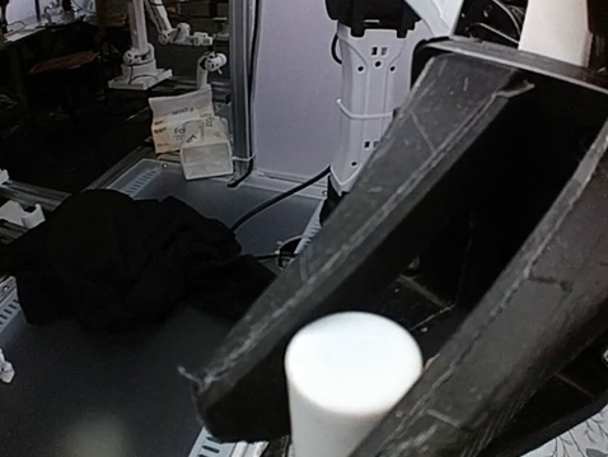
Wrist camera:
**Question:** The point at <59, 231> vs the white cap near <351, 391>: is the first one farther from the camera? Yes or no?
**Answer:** Yes.

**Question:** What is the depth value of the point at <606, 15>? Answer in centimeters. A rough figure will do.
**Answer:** Roughly 6 centimeters.

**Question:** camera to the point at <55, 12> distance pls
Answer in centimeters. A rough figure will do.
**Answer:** Roughly 288 centimeters.

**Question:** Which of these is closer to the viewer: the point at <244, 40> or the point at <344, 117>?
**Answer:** The point at <344, 117>.

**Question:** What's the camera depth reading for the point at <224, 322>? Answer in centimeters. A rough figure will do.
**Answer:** Roughly 53 centimeters.

